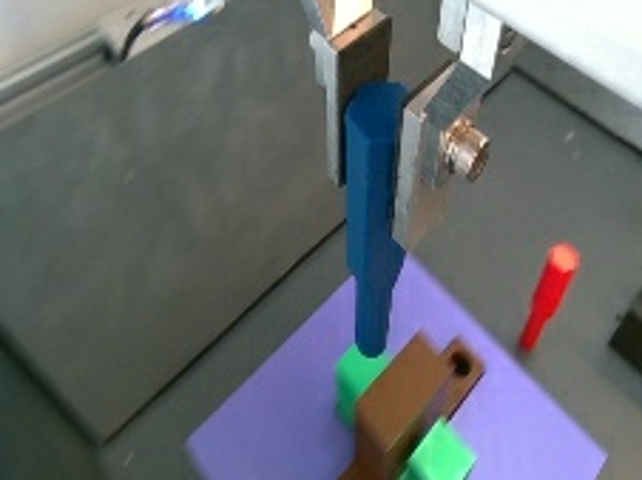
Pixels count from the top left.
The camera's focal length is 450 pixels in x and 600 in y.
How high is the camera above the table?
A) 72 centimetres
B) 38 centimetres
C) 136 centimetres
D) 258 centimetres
B

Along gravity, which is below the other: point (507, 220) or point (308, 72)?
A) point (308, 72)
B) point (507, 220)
B

